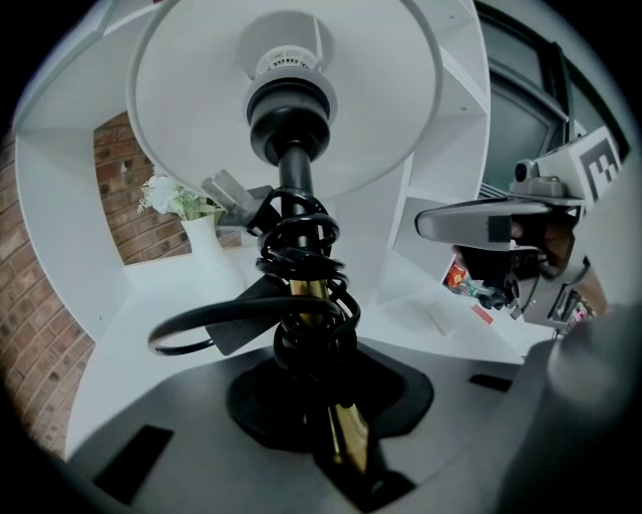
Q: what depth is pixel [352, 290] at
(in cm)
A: 36.6
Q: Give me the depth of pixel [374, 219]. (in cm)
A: 25.4
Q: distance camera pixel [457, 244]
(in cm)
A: 10.0
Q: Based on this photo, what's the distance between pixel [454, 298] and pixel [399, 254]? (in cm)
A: 24.8
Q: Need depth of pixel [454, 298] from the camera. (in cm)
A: 34.5
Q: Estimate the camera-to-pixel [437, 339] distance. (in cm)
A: 24.6
